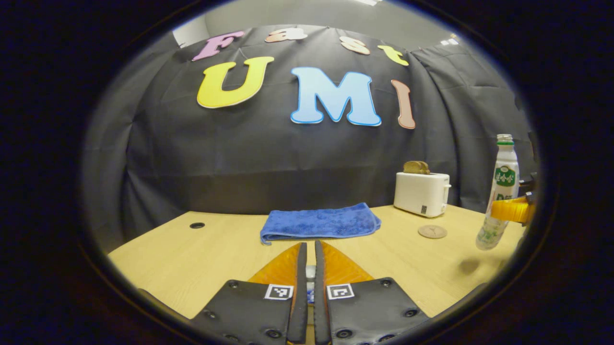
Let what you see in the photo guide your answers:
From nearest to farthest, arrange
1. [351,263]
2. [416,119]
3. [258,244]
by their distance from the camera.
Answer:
[351,263]
[258,244]
[416,119]

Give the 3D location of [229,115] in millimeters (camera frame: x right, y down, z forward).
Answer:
(-298, -270, 488)

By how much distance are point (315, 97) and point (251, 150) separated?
34.0 centimetres

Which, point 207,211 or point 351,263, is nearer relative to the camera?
point 351,263

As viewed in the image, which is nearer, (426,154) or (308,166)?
(308,166)

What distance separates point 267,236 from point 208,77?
0.800 metres

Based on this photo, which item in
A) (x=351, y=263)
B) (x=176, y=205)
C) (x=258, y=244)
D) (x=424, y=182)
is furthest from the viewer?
(x=176, y=205)

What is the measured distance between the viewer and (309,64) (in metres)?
0.526

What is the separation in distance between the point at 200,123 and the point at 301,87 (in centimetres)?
43.6

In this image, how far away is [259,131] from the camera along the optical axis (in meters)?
0.513

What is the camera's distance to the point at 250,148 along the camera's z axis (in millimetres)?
513

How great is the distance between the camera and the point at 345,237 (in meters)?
0.378

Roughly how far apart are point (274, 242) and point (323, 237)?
0.432ft

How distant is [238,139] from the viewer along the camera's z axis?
50.2cm

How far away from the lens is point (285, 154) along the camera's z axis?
53.4 centimetres

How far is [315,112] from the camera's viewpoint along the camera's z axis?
1.748 ft

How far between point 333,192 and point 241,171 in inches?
13.87

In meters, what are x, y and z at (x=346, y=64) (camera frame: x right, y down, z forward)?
(0.198, -0.644, 0.549)

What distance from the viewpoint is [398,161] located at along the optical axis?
2.034 ft

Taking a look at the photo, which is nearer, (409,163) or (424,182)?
(424,182)

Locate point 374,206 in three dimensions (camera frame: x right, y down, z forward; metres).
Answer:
(0.301, 0.146, 0.624)

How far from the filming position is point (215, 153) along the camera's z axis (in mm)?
490

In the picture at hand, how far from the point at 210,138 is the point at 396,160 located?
79.6cm
